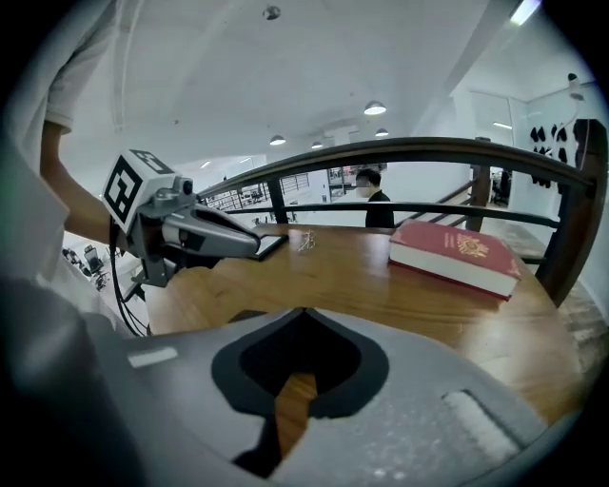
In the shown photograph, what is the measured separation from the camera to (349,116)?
3.626 meters

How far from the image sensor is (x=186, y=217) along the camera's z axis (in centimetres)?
13.3

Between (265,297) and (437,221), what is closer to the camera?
(265,297)

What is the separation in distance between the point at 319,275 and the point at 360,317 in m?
0.128

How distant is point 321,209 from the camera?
2.096 ft

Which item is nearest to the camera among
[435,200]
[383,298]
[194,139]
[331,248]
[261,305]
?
[383,298]

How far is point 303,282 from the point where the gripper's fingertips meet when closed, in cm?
19.4

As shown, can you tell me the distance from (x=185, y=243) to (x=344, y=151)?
0.525 m

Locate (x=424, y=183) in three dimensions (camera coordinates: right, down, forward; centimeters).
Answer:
(151.7, -69.8, 143.7)

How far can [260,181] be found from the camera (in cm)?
72.0

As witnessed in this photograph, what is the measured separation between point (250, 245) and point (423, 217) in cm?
213.4

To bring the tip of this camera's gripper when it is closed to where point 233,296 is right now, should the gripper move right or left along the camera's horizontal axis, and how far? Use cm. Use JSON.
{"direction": "left", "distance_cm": 15.0}

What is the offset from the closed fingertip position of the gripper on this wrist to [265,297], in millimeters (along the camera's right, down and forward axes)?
(-71, 66, 164)

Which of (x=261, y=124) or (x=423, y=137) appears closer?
(x=423, y=137)

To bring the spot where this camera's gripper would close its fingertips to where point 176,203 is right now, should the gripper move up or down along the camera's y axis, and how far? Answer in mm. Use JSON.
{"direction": "up", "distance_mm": 94}

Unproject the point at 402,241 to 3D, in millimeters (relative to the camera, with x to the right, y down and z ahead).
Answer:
(204, 6, 265)

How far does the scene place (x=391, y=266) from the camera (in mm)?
281

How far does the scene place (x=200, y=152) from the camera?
3399 mm

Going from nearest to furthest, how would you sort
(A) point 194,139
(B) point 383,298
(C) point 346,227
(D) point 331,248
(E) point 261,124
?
(B) point 383,298 → (D) point 331,248 → (C) point 346,227 → (A) point 194,139 → (E) point 261,124

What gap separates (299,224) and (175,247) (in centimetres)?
50.6

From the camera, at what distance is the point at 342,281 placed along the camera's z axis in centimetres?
27.7

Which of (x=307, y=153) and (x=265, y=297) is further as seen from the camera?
(x=307, y=153)

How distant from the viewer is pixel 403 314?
7.07 inches

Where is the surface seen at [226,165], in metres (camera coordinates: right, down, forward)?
(-2.675, -2.513, 4.255)

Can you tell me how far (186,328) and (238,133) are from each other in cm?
534.9

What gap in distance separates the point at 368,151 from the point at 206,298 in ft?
2.079

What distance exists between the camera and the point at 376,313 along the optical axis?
0.641ft
